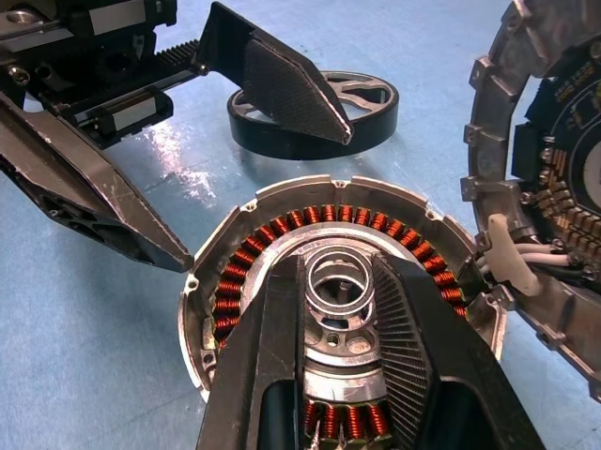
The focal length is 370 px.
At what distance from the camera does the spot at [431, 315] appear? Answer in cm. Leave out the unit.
7.1
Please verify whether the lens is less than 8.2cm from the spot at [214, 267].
no
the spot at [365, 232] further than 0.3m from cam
no
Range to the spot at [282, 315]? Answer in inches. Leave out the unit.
2.8
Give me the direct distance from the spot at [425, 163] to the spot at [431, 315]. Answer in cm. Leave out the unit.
14.7
